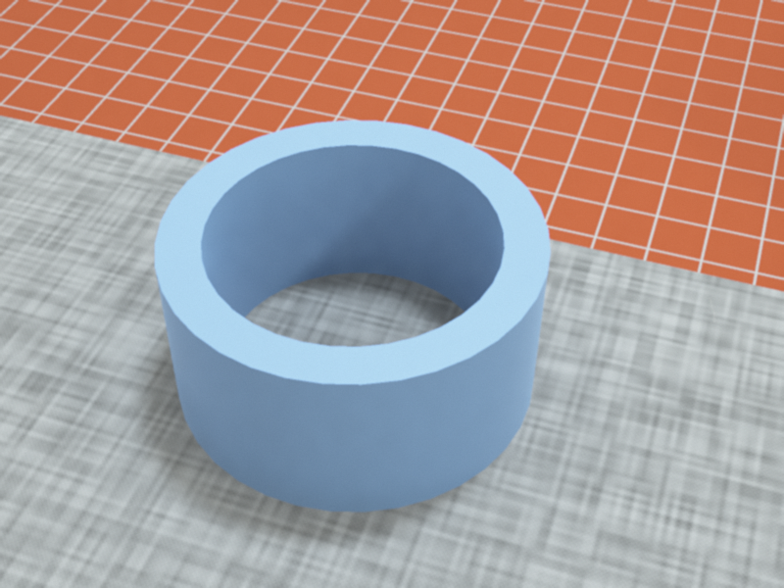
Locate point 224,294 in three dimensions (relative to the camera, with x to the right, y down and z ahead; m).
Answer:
(-0.046, 0.000, 0.325)

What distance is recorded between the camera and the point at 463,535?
288mm

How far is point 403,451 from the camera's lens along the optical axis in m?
0.279

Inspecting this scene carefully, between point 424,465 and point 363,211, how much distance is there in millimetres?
86

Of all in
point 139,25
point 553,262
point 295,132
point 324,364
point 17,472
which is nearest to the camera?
point 324,364

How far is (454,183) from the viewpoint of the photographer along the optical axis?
1.042 ft

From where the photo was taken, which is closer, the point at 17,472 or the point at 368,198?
the point at 17,472

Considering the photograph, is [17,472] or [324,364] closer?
[324,364]

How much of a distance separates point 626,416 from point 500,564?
0.059 metres

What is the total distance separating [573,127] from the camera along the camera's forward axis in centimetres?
142.7

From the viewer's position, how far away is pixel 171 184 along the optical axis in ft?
1.265

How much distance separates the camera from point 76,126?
4.671ft

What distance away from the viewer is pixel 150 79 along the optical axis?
149.6 centimetres

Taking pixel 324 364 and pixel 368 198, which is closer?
pixel 324 364

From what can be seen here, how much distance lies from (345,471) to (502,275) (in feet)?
0.198

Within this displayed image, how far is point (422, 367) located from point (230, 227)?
81 mm

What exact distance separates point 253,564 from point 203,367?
0.049m

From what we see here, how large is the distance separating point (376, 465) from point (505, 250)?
6.2 centimetres

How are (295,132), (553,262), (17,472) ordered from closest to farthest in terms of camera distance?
1. (17,472)
2. (295,132)
3. (553,262)

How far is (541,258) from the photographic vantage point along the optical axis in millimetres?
290

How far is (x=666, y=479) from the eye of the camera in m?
0.301

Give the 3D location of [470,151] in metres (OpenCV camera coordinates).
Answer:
(0.022, -0.039, 0.320)

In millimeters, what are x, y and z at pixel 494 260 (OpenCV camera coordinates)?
(27, -9, 312)
